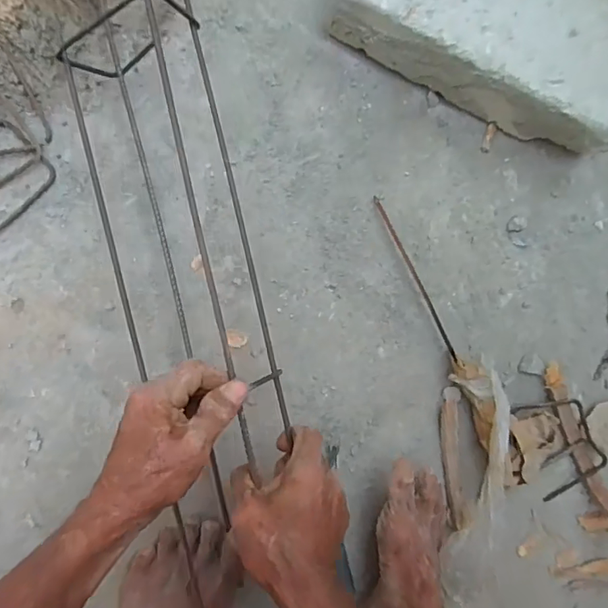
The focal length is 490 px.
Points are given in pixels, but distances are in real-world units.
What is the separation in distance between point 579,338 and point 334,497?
353mm

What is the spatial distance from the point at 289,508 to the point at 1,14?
48.1cm

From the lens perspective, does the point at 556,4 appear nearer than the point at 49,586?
No

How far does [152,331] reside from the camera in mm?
478

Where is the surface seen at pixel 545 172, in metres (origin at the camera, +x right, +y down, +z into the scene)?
(0.265, -0.144, 0.549)

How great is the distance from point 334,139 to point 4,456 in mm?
439

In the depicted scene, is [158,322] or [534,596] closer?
[158,322]

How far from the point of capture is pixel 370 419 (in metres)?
0.51

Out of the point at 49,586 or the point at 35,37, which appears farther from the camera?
the point at 35,37

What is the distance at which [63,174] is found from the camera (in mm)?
460

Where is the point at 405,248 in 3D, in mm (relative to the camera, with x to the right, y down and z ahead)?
(106, -58, 521)

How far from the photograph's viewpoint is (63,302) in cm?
46.1

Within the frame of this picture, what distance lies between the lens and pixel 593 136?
48.2cm

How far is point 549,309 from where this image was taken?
54.5 centimetres

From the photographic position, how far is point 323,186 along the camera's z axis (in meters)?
0.50

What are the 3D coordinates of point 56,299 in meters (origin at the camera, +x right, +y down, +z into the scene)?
(-0.234, -0.004, 0.459)

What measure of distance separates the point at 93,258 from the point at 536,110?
0.44m

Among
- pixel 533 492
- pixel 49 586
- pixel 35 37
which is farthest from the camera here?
pixel 533 492

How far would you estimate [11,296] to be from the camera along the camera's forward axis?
451 millimetres

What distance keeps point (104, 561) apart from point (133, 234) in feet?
0.94

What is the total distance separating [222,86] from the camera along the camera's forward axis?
48.3 centimetres

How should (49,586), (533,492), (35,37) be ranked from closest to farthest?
(49,586) < (35,37) < (533,492)

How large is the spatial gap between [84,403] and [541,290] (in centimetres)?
48.7
